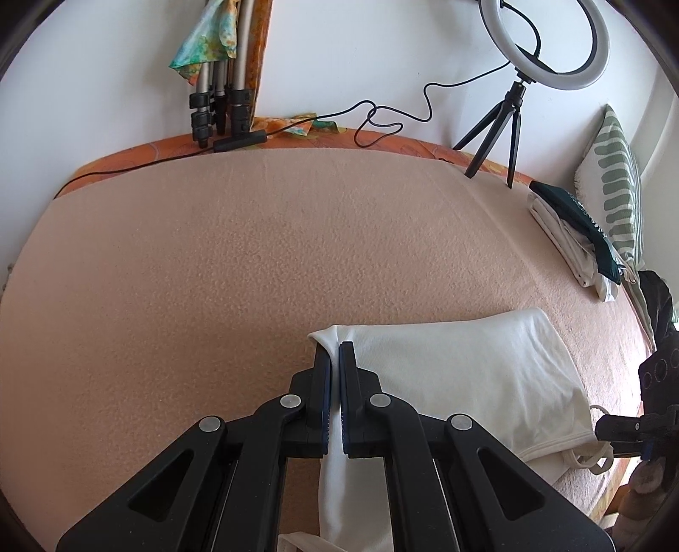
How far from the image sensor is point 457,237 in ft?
0.797

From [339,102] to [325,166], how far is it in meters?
0.155

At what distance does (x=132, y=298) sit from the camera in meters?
0.141

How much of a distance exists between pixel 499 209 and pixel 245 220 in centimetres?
33.5

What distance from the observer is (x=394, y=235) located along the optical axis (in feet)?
0.731

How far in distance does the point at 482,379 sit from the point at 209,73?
0.390 metres

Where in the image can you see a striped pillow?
(615, 178)

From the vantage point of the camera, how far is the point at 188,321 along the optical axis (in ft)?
0.467

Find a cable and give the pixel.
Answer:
[388, 126]

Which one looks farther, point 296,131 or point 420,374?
point 296,131

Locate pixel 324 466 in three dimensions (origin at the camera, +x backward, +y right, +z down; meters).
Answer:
(-0.101, -0.005, 0.087)

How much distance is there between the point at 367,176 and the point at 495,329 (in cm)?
20.7

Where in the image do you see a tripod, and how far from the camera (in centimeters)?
(519, 92), 25.8 centimeters

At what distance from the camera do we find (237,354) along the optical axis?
0.137 meters

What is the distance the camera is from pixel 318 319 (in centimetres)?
16.1

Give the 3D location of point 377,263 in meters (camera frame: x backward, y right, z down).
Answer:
(-0.198, 0.032, -0.013)

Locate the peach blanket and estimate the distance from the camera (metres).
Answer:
(255, 263), 0.178 metres

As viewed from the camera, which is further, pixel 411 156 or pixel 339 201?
pixel 411 156

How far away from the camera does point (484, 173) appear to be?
394mm

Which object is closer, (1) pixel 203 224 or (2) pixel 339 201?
(1) pixel 203 224

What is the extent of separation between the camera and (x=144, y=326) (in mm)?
132
